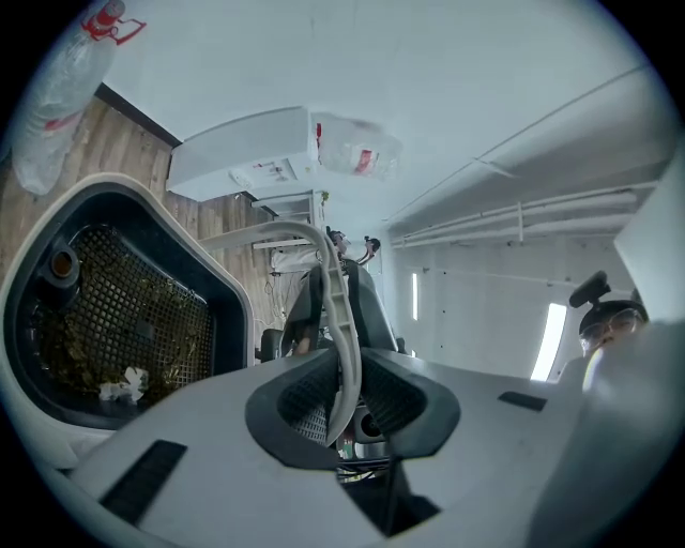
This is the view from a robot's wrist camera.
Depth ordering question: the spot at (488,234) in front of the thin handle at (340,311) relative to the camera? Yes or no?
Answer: no
